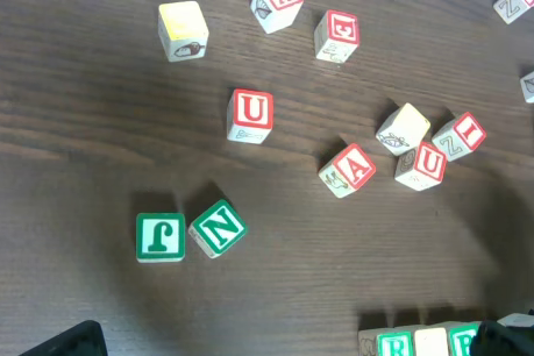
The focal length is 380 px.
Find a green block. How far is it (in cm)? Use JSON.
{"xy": [159, 227], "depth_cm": 24.9}
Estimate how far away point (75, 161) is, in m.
0.268
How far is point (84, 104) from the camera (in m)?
0.278
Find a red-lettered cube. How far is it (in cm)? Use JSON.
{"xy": [250, 114], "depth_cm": 28.6}
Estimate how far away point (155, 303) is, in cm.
26.7
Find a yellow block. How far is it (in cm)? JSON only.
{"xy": [187, 19], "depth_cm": 28.4}
